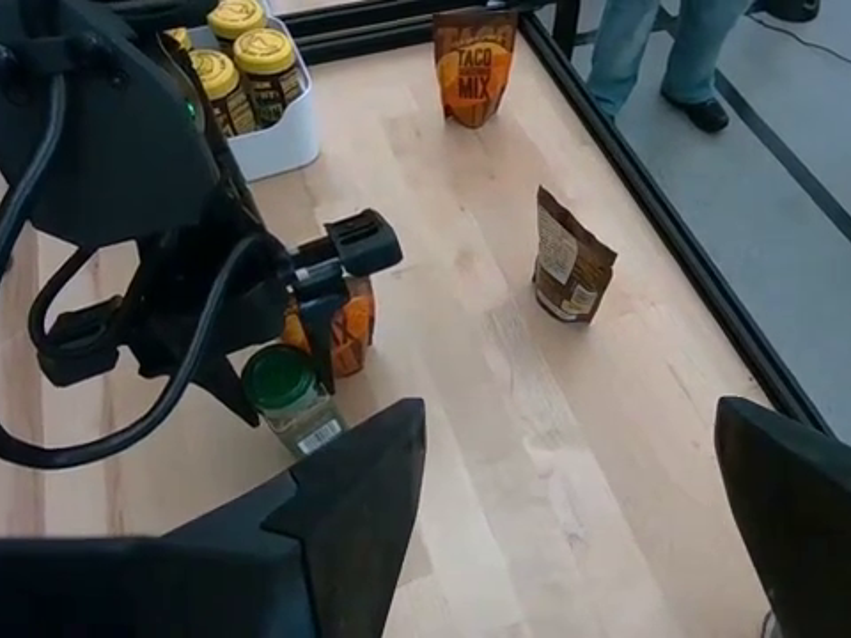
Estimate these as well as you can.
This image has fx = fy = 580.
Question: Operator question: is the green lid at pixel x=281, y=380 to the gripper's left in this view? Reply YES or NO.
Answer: YES

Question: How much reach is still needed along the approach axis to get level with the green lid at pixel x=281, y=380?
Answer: About 8.4in along the axis.

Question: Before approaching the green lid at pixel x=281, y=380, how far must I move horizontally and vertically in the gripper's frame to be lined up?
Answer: It's 5.9in to the left and 3.9in down.

